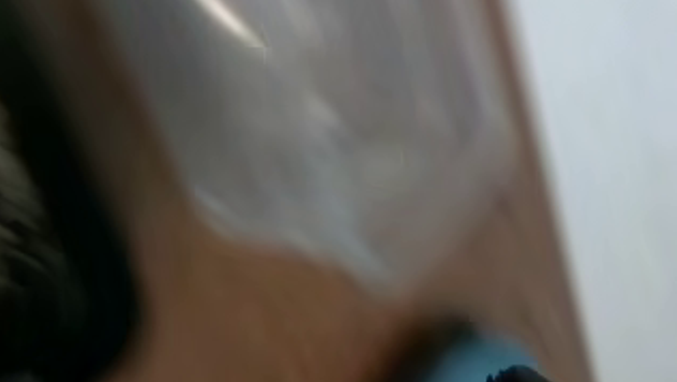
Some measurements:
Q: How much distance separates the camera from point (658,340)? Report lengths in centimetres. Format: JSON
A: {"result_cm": 64}
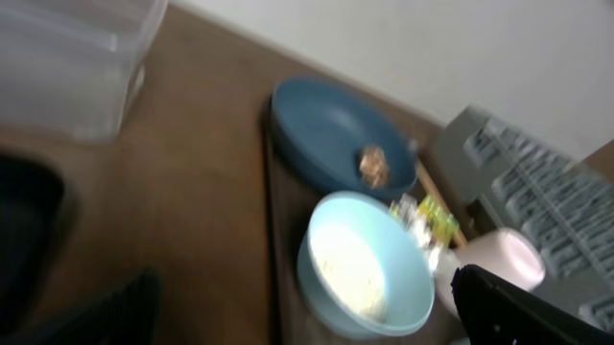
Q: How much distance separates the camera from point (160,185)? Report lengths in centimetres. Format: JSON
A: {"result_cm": 25}
